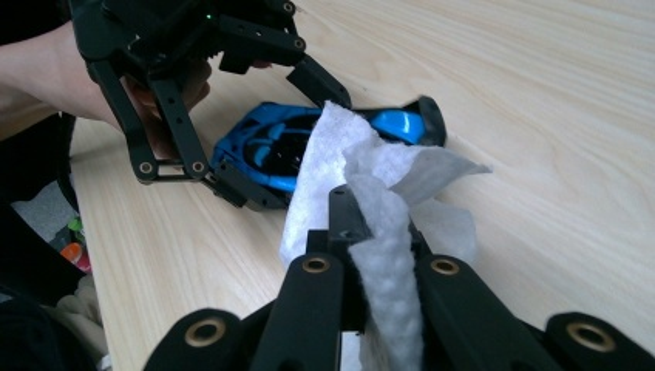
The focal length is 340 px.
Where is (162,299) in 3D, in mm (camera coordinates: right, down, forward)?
(-95, 65, 193)

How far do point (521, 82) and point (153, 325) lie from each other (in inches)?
10.12

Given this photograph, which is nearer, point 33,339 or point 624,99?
point 624,99

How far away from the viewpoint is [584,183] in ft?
0.520

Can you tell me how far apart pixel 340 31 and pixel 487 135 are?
6.55 inches

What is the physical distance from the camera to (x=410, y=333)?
63 mm

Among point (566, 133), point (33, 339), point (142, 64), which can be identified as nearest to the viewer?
point (142, 64)

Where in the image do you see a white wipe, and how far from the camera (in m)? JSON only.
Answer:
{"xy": [371, 194], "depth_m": 0.088}

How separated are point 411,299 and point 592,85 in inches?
7.72

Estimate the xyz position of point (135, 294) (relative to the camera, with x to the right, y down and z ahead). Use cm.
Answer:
(-11.5, 6.5, 20.0)

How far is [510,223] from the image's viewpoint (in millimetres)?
159

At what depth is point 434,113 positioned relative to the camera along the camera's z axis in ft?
0.563

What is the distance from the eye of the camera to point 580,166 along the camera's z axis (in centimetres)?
16.4

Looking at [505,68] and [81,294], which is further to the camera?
[81,294]

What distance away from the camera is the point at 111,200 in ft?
0.839

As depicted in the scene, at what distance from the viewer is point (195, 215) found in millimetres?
222

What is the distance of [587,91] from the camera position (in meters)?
0.186

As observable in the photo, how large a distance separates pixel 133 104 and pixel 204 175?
0.052m
